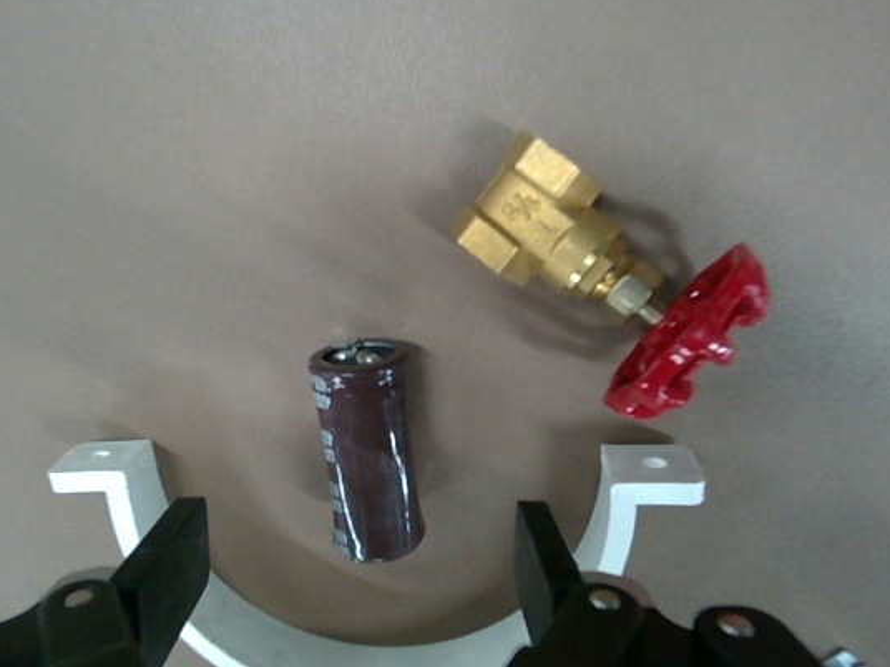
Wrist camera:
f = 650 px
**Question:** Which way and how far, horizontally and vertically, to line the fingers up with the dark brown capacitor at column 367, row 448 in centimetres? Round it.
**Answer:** 0cm right and 2cm up

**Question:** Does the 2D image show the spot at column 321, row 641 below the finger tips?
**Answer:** Yes

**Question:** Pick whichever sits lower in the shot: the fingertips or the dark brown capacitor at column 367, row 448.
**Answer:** The fingertips

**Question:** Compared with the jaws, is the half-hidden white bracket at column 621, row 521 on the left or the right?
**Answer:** Right

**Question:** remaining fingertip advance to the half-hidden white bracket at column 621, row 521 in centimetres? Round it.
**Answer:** 2cm

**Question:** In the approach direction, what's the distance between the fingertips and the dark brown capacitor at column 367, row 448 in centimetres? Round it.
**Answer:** 2cm

